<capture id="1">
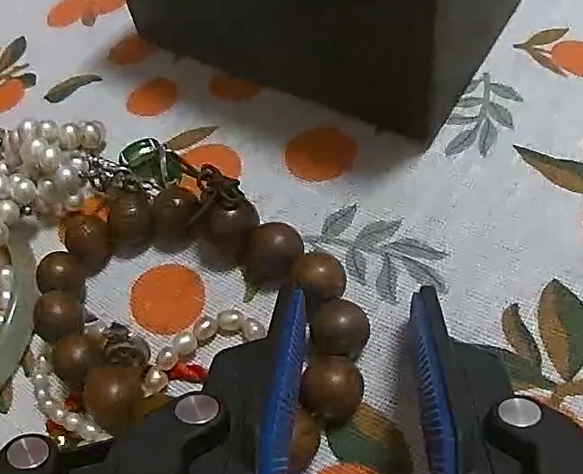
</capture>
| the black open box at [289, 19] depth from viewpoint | 15 cm |
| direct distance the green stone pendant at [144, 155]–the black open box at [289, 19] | 6 cm |
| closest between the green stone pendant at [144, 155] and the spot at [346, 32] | The spot at [346, 32] |
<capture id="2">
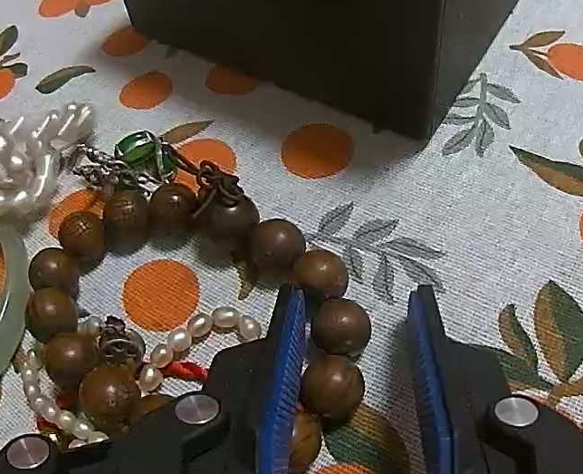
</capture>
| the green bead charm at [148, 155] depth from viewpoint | 16 cm |
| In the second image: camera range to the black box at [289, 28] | 15 cm |
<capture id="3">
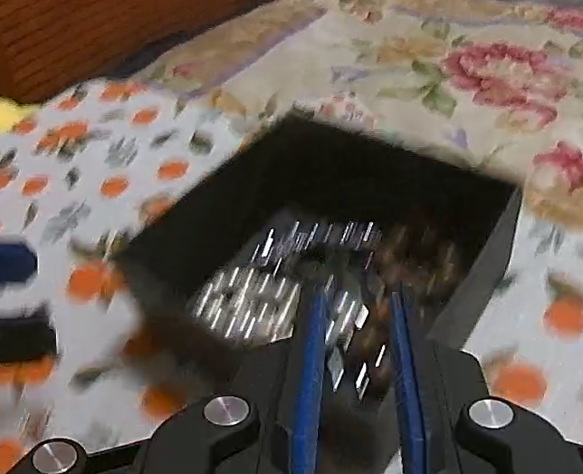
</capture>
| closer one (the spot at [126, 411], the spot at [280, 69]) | The spot at [126, 411] |
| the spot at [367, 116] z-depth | 88 cm |
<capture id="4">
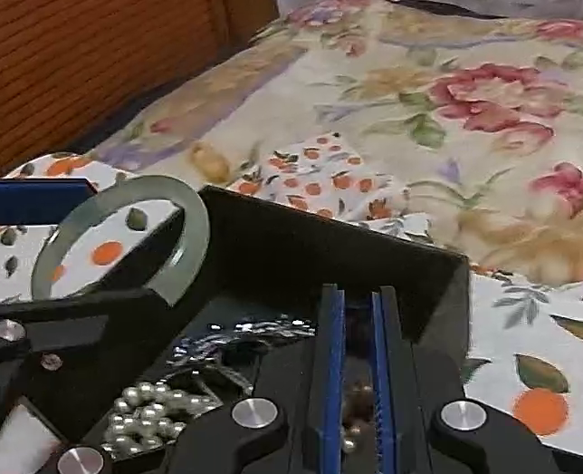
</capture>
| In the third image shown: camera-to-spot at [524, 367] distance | 22 cm |
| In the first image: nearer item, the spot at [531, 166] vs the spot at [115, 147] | The spot at [531, 166] |
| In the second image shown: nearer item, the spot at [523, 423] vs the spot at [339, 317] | The spot at [523, 423] |
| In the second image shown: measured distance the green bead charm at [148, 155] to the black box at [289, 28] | 6 cm |
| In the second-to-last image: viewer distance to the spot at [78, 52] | 100 cm |
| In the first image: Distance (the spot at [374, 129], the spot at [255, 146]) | 4 cm |
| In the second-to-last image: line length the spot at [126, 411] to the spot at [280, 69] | 86 cm |
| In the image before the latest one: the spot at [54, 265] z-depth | 31 cm |
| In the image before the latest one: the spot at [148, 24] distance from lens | 112 cm |
